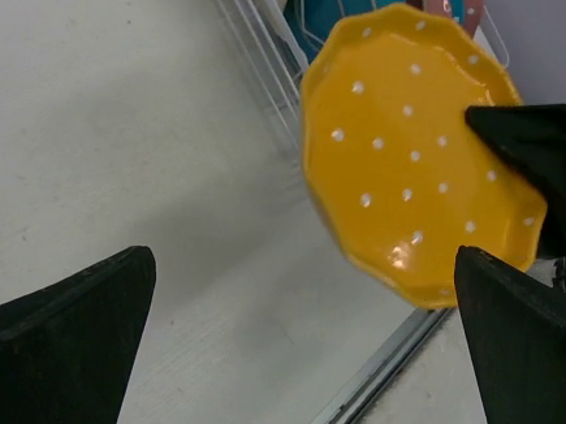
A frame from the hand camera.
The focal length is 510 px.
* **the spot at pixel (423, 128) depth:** 32 centimetres
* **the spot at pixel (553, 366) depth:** 8 centimetres
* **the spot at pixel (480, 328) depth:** 12 centimetres
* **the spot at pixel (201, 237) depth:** 49 centimetres
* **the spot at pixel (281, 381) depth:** 49 centimetres
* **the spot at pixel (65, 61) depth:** 46 centimetres
